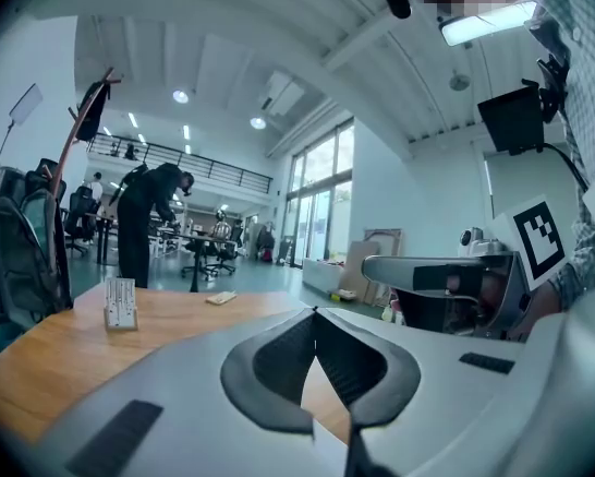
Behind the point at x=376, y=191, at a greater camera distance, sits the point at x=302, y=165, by 2.58 m.
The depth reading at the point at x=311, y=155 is 4.99 m.
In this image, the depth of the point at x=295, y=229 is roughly 5.13 m.
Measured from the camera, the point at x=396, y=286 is 0.13 m away.
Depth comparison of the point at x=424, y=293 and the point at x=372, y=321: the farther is the point at x=424, y=293.
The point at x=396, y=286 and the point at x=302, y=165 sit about 5.77 m from each other.
